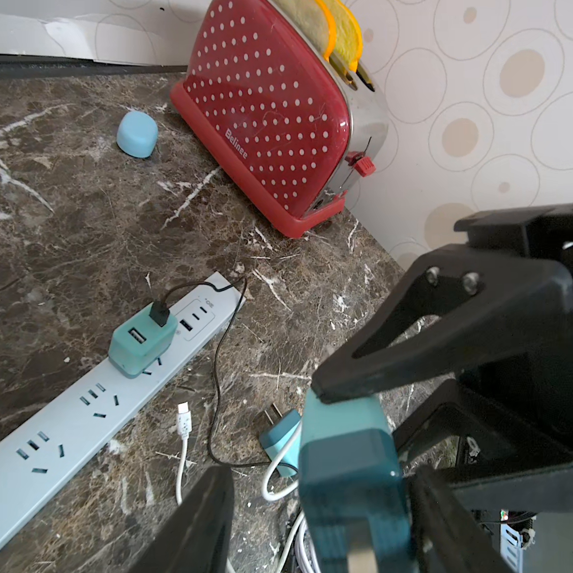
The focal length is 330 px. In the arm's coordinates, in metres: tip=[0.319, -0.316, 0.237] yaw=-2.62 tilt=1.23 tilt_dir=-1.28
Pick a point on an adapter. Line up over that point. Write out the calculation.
Adapter: at (353, 491)
Going straight down, the gripper lands at: (318, 481)
Error right in the image ~ -0.001 m
Error up in the image ~ -0.005 m
Image right, in the arm's axes = (cos(yaw), sin(yaw)) = (cos(-2.62), sin(-2.62)) = (-0.867, -0.498)
Image up, in the arm's axes = (-sin(yaw), cos(yaw)) = (0.498, -0.867)
Move = error right * image right + error up * image up = -0.001 * (-0.867, -0.498) + (-0.005) * (0.498, -0.867) = (-0.002, 0.005) m
Goal = tip + move = (0.319, -0.316) + (-0.002, 0.005) = (0.317, -0.311) m
Length of the move = sqrt((-0.002)**2 + 0.005**2) = 0.005 m
Lined up before the move (within 0.02 m)? 0.005 < 0.02, so yes
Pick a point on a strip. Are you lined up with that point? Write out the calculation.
Strip: at (54, 439)
Going straight down, the gripper lands at: (318, 481)
Error right in the image ~ -0.084 m
Error up in the image ~ 0.048 m
Image right, in the arm's axes = (cos(yaw), sin(yaw)) = (cos(-2.62), sin(-2.62)) = (-0.867, -0.498)
Image up, in the arm's axes = (-sin(yaw), cos(yaw)) = (0.498, -0.867)
Move = error right * image right + error up * image up = -0.084 * (-0.867, -0.498) + 0.048 * (0.498, -0.867) = (0.097, 0.000) m
Goal = tip + move = (0.319, -0.316) + (0.097, 0.000) = (0.416, -0.316) m
Length of the move = sqrt(0.097**2 + 0.000**2) = 0.097 m
Lined up (within 0.02 m)? 0.097 >= 0.02, so no
